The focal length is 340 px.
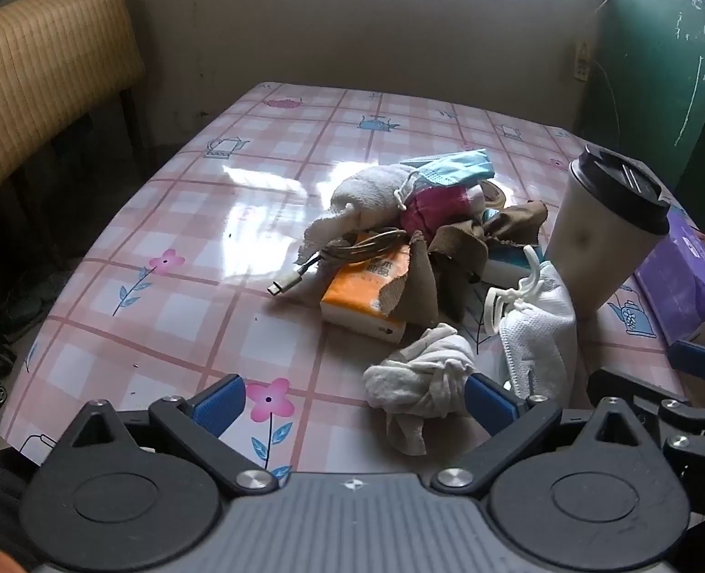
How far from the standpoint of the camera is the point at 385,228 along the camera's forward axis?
24.5cm

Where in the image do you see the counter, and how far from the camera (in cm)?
(197, 225), 30.2 cm

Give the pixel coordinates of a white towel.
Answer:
(362, 198)

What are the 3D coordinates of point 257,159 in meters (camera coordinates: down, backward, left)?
(-0.155, -0.386, 0.115)

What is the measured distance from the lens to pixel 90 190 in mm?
1044

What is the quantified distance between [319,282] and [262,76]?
1.071 metres

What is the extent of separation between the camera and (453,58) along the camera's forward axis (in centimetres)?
92.3

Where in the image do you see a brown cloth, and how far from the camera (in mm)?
[454,257], 215 mm

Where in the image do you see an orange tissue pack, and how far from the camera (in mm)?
(365,291), 213 mm

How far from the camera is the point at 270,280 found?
25.9 cm

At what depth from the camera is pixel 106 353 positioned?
0.201 metres

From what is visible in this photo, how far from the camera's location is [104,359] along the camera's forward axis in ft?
0.646

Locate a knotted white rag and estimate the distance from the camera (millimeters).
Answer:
[419,385], 160 millimeters

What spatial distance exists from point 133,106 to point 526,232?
4.164 ft

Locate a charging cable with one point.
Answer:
(338, 257)

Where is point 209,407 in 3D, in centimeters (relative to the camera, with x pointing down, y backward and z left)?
(4.1, -10.6, 5.0)

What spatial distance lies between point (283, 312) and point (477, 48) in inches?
44.56

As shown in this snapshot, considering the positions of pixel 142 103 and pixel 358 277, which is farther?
pixel 142 103

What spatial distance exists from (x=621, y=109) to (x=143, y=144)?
1690 millimetres

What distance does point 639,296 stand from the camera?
264 mm

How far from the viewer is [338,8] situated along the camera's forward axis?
2.673 ft

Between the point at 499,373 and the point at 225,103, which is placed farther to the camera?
the point at 225,103

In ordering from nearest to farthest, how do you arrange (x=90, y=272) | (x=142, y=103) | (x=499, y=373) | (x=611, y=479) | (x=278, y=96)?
(x=611, y=479)
(x=499, y=373)
(x=90, y=272)
(x=278, y=96)
(x=142, y=103)
